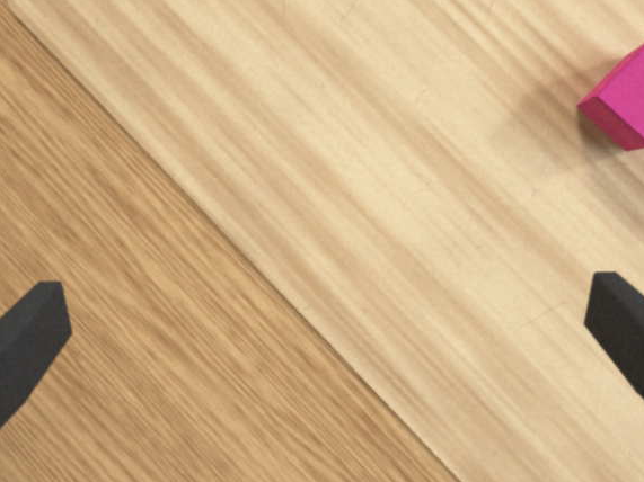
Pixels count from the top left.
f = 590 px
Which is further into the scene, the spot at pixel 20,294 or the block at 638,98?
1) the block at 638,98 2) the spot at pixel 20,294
2)

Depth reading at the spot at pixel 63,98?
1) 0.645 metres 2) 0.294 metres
2)

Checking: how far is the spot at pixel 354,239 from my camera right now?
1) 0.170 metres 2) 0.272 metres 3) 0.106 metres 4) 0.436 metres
2)

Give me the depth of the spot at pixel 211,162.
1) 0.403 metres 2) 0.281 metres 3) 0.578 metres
2)

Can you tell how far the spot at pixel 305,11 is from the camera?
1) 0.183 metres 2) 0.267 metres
2)

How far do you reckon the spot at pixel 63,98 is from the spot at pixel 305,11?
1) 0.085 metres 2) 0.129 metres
2)

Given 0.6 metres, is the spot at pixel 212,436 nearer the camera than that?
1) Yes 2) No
1)

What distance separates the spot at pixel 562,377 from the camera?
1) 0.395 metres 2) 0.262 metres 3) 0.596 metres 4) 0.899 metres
2)

